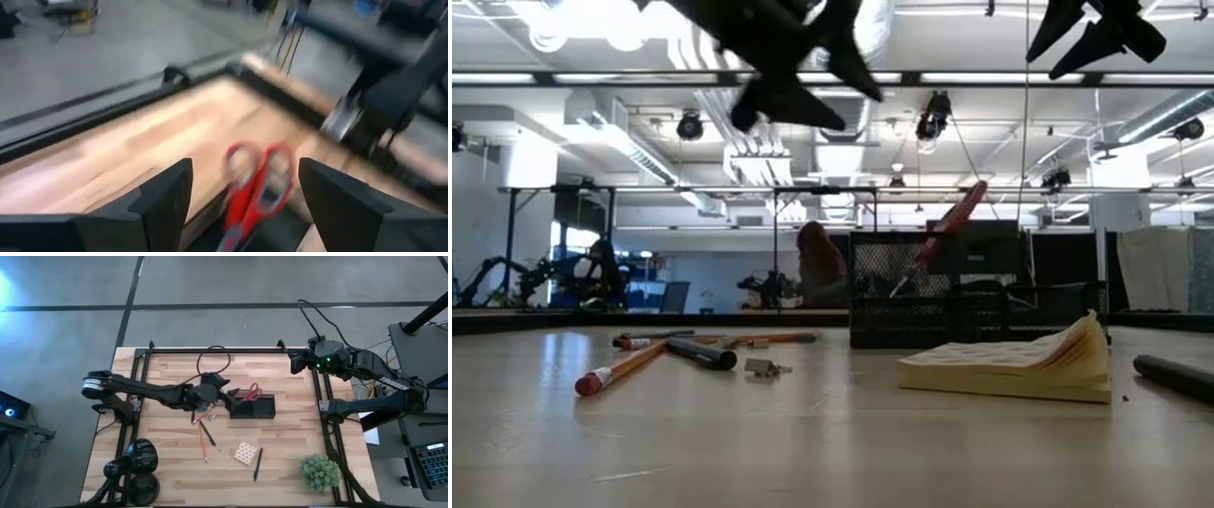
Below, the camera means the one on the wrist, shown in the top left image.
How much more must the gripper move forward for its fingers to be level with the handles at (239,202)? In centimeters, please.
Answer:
Approx. 10.2 cm
